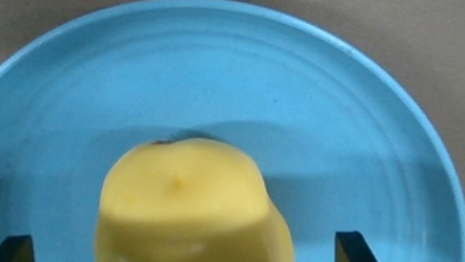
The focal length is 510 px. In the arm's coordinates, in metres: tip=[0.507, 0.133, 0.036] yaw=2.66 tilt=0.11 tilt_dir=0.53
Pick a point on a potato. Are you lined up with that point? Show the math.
Potato: at (193, 252)
Spot straight below the gripper: (186, 249)
Error right in the picture ≈ 0.006 m
Error up in the picture ≈ 0.013 m
Picture right, in the arm's axes = (cos(yaw), sin(yaw)) = (cos(2.66), sin(2.66)) = (-0.886, 0.463)
Picture up, in the arm's axes = (-sin(yaw), cos(yaw)) = (-0.463, -0.886)
Move = error right * picture right + error up * picture up = 0.006 * (-0.886, 0.463) + 0.013 * (-0.463, -0.886) = (-0.011, -0.009) m
New position = tip + move = (0.507, 0.133) + (-0.011, -0.009) = (0.496, 0.124) m
Length of the move = sqrt((-0.011)^2 + (-0.009)^2) = 0.014 m
Lined up (within 0.02 m)? 0.014 < 0.02, so yes
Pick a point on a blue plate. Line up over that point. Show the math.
Blue plate: at (44, 102)
Spot straight below the gripper: (186, 249)
Error right in the picture ≈ -0.052 m
Error up in the picture ≈ 0.042 m
Picture right, in the arm's axes = (cos(yaw), sin(yaw)) = (cos(2.66), sin(2.66)) = (-0.886, 0.463)
Picture up, in the arm's axes = (-sin(yaw), cos(yaw)) = (-0.463, -0.886)
Move = error right * picture right + error up * picture up = -0.052 * (-0.886, 0.463) + 0.042 * (-0.463, -0.886) = (0.027, -0.061) m
New position = tip + move = (0.507, 0.133) + (0.027, -0.061) = (0.534, 0.072) m
Length of the move = sqrt(0.027^2 + (-0.061)^2) = 0.067 m
Lined up already (within 0.02 m)? 0.067 >= 0.02, so no
